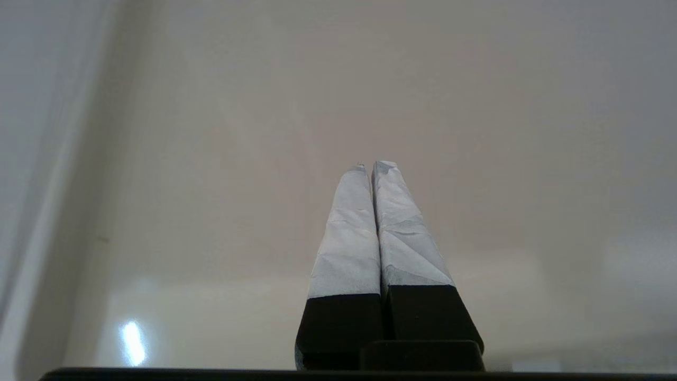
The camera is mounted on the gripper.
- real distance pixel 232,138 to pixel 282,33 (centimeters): 9.7
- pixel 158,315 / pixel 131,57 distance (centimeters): 20.3
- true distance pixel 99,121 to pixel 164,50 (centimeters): 7.7
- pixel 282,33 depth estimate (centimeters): 26.8
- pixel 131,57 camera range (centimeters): 27.0
